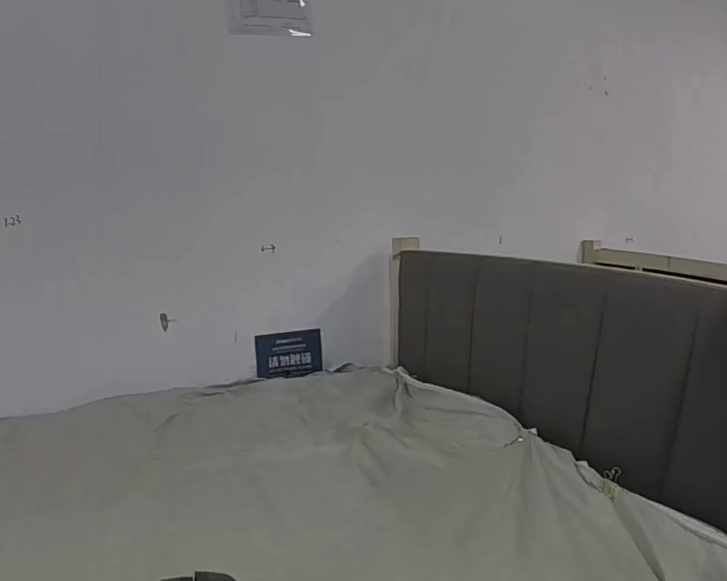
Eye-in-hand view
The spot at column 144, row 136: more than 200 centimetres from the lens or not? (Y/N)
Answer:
N
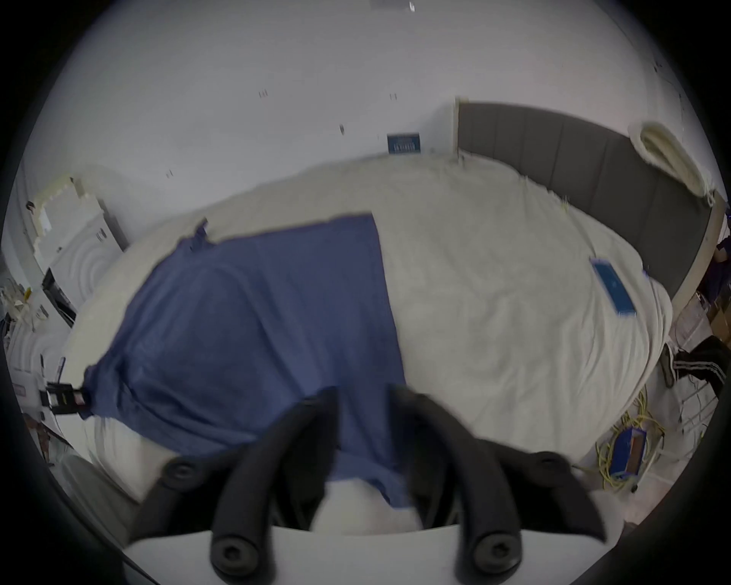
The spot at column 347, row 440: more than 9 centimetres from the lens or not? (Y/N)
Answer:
Y
